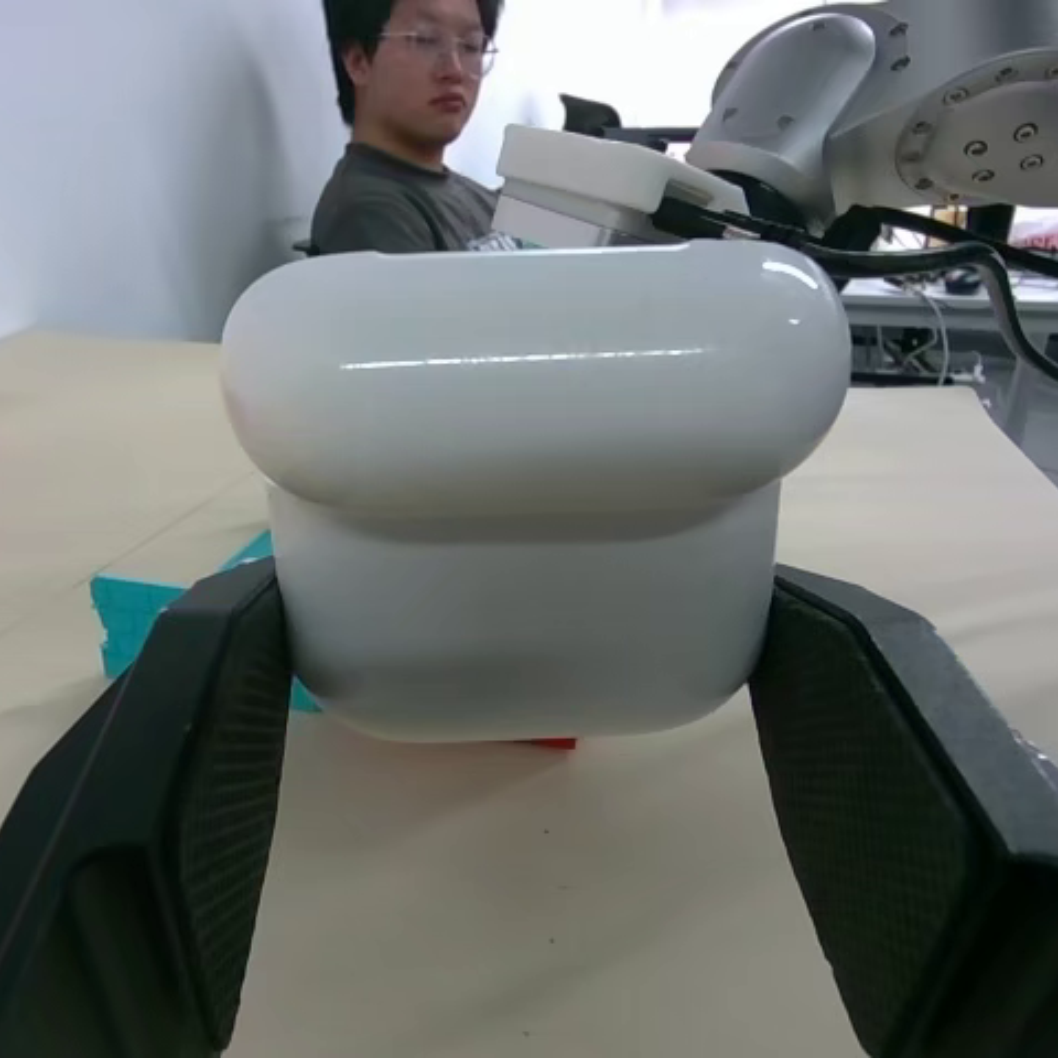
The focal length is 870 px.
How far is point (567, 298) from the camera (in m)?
0.07
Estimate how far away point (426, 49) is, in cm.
108.5
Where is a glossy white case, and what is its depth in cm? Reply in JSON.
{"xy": [521, 452], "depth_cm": 7.3}
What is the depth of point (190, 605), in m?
0.08
